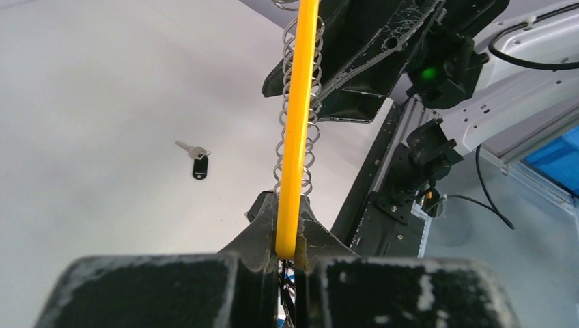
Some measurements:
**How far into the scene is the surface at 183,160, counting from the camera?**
47.3 cm

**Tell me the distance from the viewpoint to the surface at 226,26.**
70.5 cm

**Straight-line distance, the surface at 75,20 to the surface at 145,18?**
12.8 cm

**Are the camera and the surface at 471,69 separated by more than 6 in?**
Yes

